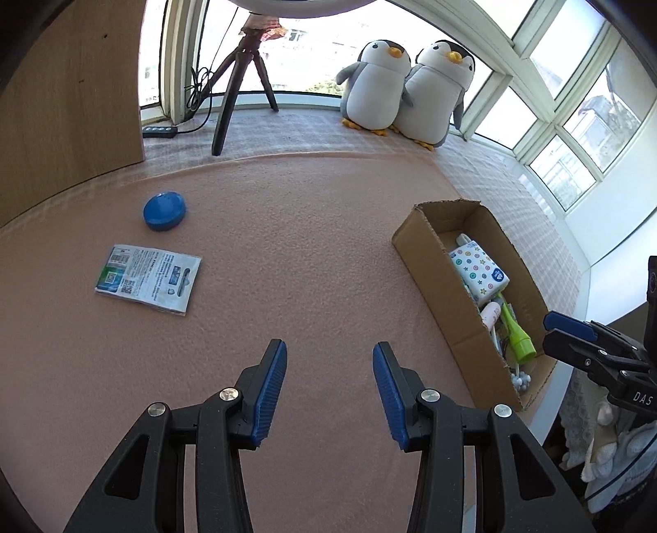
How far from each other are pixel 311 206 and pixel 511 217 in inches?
21.77

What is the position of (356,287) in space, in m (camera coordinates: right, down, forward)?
(0.026, 0.008, 0.261)

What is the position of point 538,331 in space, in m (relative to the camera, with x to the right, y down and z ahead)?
(0.311, 0.078, 0.278)

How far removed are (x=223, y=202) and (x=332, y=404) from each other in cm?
24.0

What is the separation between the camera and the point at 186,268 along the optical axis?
0.677 feet

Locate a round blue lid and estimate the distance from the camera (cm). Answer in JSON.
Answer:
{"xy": [164, 211], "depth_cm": 21.9}

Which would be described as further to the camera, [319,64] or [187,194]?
[319,64]

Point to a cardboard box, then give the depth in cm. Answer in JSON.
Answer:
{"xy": [431, 263], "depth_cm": 25.4}

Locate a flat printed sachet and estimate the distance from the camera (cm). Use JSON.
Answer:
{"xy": [150, 279], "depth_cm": 18.7}

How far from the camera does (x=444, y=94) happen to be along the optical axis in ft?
1.333

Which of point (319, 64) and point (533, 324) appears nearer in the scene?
point (533, 324)

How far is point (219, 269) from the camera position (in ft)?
0.734

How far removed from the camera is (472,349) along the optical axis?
22.6cm

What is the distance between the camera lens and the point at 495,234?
1.066 feet

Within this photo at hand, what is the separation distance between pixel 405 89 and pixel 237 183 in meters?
0.418

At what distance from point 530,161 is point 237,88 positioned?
1606 millimetres

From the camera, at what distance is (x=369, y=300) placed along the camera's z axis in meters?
0.258

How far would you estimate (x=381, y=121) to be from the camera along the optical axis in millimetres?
442

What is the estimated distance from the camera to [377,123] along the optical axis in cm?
44.6
